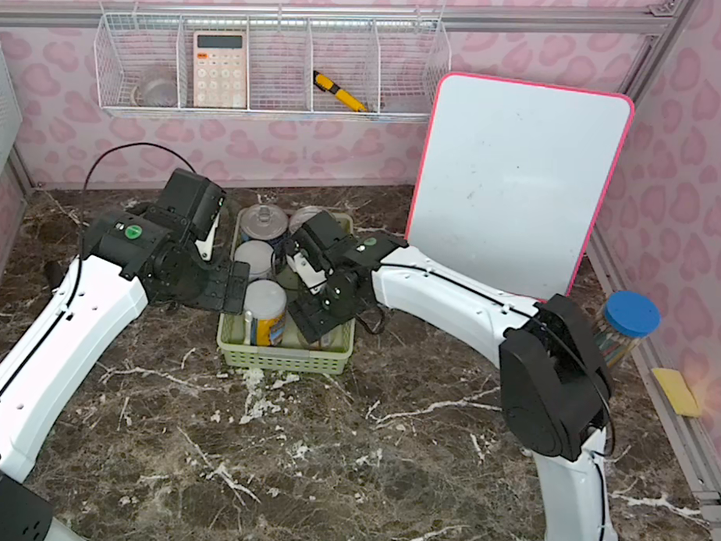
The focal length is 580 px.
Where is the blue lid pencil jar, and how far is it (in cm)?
(630, 316), 79.6 cm
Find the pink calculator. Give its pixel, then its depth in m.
(220, 55), 0.963 m
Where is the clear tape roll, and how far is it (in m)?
(160, 94), 0.988 m
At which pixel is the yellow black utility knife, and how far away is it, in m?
(323, 83), 1.007 m
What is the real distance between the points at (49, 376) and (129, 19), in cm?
68.0
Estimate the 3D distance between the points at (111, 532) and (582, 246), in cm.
83.0
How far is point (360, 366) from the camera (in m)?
0.966
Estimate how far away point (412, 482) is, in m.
0.846
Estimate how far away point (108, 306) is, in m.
0.490
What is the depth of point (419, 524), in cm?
81.2
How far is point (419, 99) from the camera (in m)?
1.021
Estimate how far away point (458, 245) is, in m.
0.975
